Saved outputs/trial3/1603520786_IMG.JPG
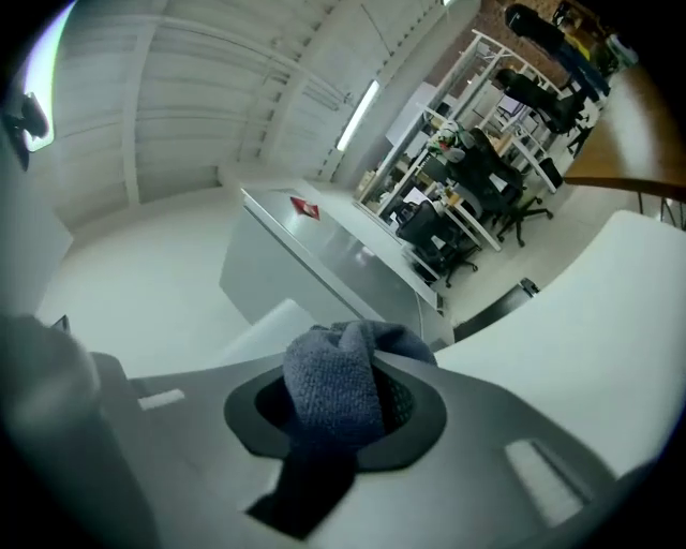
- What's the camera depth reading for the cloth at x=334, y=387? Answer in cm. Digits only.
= 6.2
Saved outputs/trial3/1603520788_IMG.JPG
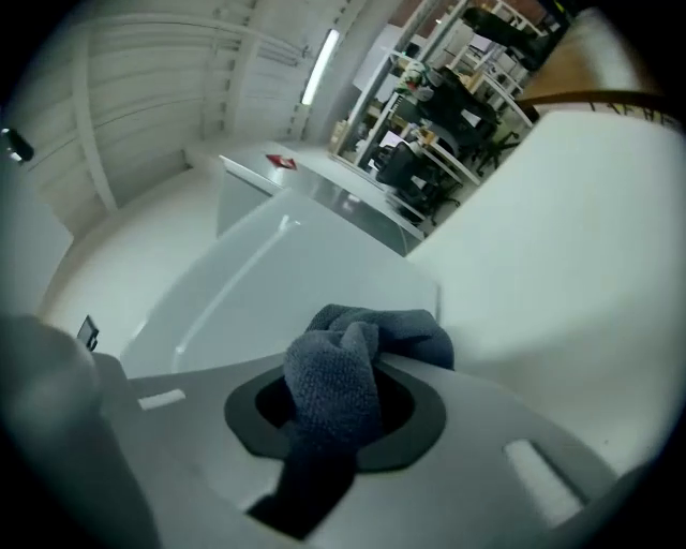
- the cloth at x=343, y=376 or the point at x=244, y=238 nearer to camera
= cloth at x=343, y=376
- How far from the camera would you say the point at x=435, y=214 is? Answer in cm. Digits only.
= 182.7
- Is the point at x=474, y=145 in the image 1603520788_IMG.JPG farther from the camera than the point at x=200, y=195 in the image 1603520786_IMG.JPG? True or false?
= false
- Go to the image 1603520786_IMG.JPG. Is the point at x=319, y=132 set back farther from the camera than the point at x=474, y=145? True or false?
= true
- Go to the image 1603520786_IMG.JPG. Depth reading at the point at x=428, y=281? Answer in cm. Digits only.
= 210.3
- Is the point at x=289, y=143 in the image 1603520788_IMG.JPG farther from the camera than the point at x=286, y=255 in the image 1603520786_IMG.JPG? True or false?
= true
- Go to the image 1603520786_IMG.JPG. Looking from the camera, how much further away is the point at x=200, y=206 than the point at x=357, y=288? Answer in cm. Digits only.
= 63.4
